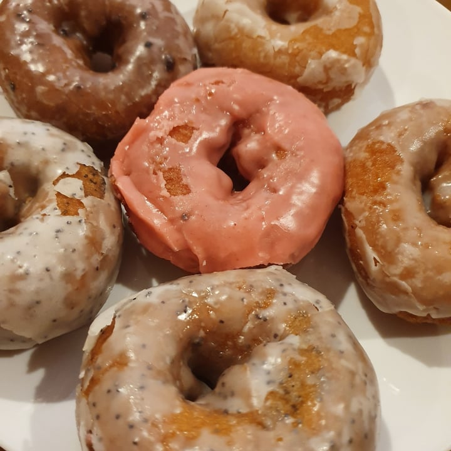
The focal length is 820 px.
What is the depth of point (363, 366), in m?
0.241
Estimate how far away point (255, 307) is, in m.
0.246
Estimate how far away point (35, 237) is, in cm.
25.5
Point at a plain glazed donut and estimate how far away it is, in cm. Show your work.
Pixel: (234, 357)
Opposite edges: (81, 369), (374, 374)
Span in pixels = sqrt((374 - 81)^2 + (374 - 369)^2) = 293 px
Actual span ≈ 8.4 cm
Depth = focal length * actual span / span in pixels = 820 * 8.4 / 293 = 23.5 cm
